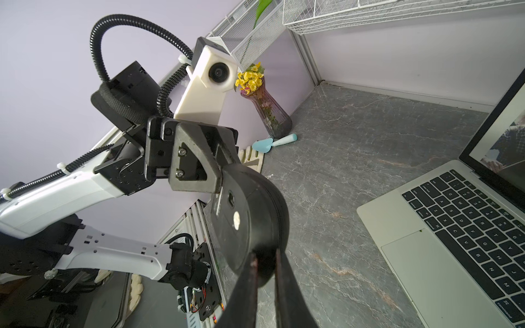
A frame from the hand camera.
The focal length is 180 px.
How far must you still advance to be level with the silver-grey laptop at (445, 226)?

0.176 meters

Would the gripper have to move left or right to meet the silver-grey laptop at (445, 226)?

right

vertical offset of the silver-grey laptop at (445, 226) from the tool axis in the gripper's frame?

0.151 meters down

